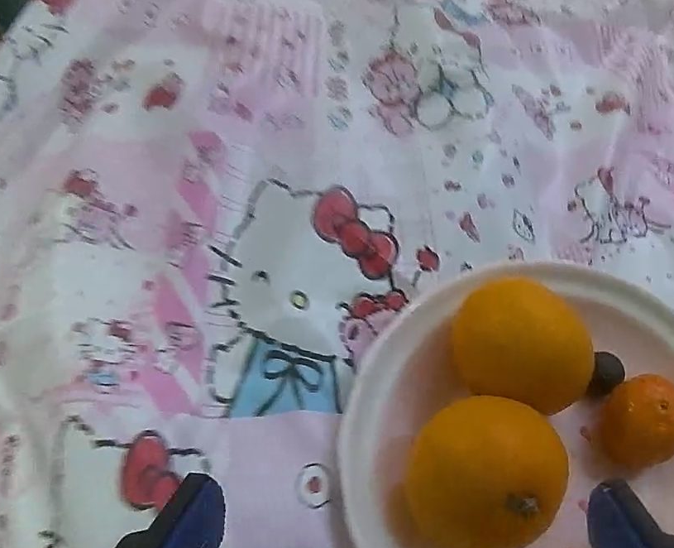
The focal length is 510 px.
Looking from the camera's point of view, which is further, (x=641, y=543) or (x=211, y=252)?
(x=211, y=252)

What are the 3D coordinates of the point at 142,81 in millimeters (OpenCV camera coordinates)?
(-133, -132, 310)

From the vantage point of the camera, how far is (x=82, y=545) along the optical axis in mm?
158

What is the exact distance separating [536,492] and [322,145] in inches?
8.96

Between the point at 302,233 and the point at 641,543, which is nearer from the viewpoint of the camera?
the point at 641,543

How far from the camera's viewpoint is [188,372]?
0.714 ft

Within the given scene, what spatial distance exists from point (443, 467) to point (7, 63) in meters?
0.343

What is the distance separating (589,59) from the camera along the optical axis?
1.217 ft

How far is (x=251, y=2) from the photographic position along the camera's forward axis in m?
0.371

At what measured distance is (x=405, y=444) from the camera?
19.9 centimetres

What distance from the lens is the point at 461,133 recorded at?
299mm

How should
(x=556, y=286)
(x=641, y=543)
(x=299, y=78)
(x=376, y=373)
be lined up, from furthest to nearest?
(x=299, y=78) → (x=556, y=286) → (x=376, y=373) → (x=641, y=543)

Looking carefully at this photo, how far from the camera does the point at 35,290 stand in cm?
22.7

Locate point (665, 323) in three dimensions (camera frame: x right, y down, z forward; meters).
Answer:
(0.167, 0.021, 0.221)

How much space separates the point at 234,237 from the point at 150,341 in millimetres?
70

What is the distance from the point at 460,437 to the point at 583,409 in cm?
9.4

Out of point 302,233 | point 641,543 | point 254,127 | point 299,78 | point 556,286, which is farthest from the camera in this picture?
point 299,78

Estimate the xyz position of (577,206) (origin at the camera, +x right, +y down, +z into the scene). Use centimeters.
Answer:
(14.2, -4.4, 28.0)

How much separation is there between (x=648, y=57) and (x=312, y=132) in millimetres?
317

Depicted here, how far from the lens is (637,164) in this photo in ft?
1.007

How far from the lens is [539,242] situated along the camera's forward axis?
266 millimetres

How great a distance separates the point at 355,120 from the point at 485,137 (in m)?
0.083

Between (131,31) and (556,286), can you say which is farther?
(131,31)
